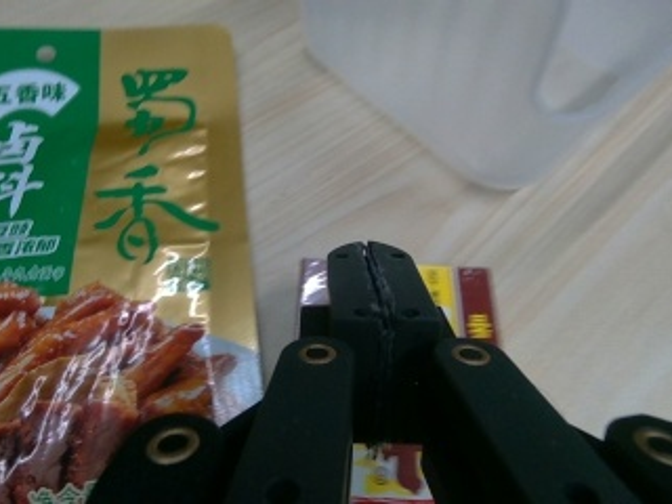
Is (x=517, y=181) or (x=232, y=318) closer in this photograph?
(x=232, y=318)

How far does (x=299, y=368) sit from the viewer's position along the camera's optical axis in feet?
0.224

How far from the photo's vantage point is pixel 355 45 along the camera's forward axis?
0.606ft

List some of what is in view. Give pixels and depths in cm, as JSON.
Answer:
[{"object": "green-and-gold snack pouch", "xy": [72, 211], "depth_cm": 15.7}, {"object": "small red-and-yellow packet", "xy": [469, 305], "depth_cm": 15.4}]

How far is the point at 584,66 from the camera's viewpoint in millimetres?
226

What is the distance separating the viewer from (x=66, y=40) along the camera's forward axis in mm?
196

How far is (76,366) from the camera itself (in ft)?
0.428

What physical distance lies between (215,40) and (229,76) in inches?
0.91

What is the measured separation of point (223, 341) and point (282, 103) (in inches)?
4.42

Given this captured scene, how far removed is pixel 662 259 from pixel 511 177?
2.63 inches

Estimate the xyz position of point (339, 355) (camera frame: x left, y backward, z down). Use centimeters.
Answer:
(0.0, -7.1, 1.6)

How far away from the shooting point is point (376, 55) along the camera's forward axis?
0.178 m

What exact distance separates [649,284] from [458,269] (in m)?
0.075

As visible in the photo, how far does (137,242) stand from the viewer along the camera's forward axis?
0.510 feet

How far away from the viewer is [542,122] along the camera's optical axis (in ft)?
0.459

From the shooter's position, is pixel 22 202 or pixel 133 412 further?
pixel 22 202

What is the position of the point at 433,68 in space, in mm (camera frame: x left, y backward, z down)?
(-34, -159, -64)

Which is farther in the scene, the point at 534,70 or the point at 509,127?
the point at 509,127
